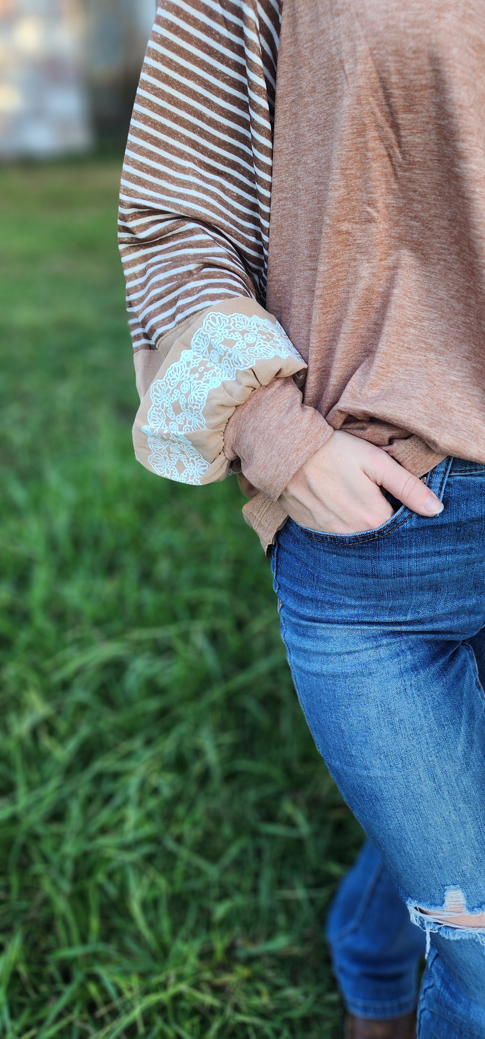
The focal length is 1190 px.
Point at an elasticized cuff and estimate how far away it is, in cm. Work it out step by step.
Position in the image: (274, 435)
Opposite edges: (253, 485), (294, 382)
Span in the image = sqrt((294 - 253)^2 + (485 - 382)^2) = 111 px
True span ≈ 8.4 cm
Distance from the camera = focal length * true span / span in the image = 1190 * 8.4 / 111 = 90.1 cm
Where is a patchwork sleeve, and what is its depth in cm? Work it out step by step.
Position in the image: (210, 389)
Opposite edges: (152, 470), (264, 312)
Span in the image = sqrt((264 - 152)^2 + (470 - 312)^2) = 194 px
True span ≈ 15.1 cm
Distance from the camera = focal length * true span / span in the image = 1190 * 15.1 / 194 = 92.6 cm
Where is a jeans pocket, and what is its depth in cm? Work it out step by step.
Position in the image: (359, 534)
Opposite edges: (303, 536), (411, 514)
Span in the image = sqrt((411 - 303)^2 + (536 - 514)^2) = 110 px
True span ≈ 8.4 cm
Distance from the camera = focal length * true span / span in the image = 1190 * 8.4 / 110 = 90.9 cm
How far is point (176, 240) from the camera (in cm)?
94.8
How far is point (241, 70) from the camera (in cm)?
93.3
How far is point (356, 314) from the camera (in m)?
0.910
